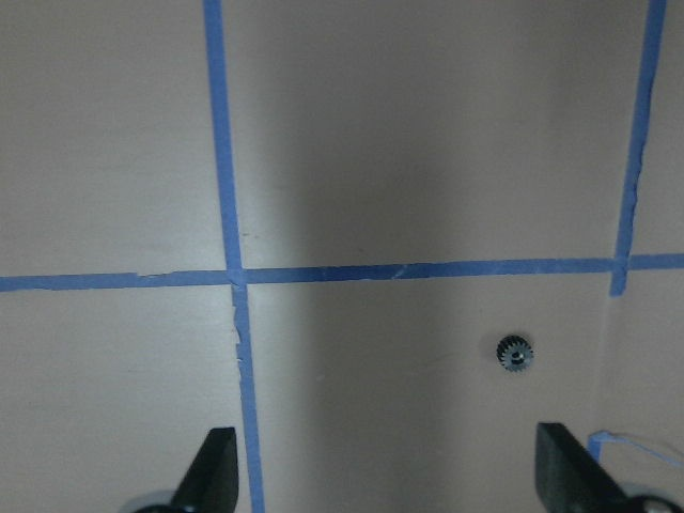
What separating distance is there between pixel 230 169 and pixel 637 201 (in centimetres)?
24.7

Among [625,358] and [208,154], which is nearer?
[208,154]

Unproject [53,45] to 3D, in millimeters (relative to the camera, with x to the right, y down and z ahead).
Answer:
(-164, -120, 279)

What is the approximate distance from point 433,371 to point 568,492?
21.0 cm

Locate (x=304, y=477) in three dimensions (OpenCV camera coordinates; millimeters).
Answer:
(-29, 158, 357)

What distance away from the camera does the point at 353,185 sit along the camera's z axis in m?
0.30

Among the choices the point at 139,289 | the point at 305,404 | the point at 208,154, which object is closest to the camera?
the point at 208,154

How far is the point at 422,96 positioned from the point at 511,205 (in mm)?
85

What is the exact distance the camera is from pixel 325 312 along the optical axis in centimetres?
32.2

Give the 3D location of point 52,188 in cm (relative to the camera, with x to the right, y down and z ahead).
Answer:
(-17.8, -4.3, 30.1)

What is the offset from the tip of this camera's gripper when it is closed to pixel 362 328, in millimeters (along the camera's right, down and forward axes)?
(-1, -12, 164)

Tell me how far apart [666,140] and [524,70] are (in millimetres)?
95

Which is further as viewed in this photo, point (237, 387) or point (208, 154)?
point (237, 387)

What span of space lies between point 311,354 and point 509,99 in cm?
19.9

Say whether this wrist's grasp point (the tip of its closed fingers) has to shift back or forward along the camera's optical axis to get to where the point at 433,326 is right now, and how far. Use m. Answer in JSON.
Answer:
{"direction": "forward", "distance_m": 0.164}

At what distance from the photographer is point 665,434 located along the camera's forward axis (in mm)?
345

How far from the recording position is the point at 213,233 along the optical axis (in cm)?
30.8

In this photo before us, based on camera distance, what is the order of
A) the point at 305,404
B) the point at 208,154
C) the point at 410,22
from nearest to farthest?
the point at 410,22 < the point at 208,154 < the point at 305,404

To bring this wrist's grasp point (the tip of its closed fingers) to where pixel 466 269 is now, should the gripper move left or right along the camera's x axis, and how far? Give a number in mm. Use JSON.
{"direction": "right", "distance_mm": 64}

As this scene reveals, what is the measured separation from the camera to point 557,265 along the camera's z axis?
31.1 centimetres

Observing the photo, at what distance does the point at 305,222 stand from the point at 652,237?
21.5cm

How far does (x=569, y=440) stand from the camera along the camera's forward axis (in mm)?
130

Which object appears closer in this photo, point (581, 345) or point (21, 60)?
point (21, 60)

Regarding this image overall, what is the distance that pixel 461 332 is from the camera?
32.5cm

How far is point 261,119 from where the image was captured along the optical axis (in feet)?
0.95

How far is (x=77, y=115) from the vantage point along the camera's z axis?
0.949 feet

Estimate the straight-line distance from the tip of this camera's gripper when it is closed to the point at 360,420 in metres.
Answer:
0.19
